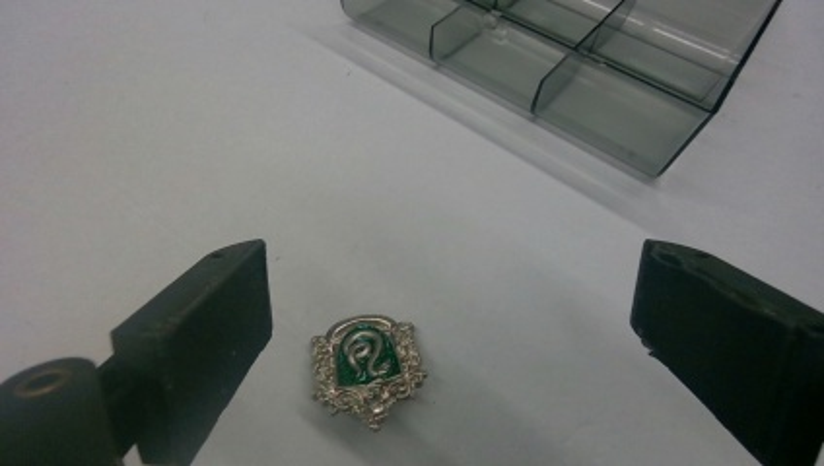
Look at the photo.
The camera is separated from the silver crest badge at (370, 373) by 12.8 cm.
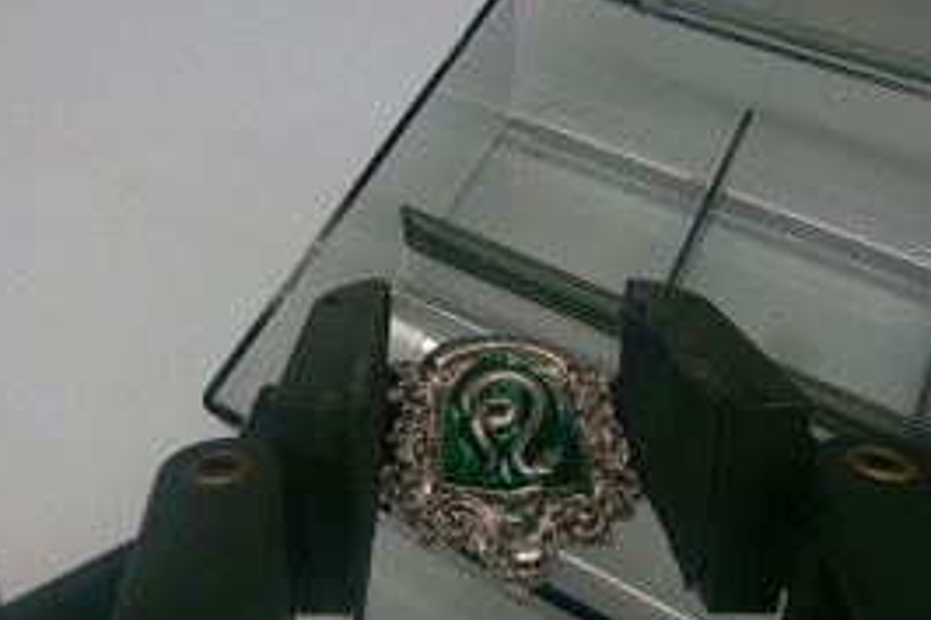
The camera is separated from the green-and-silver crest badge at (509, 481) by 9.0 cm.
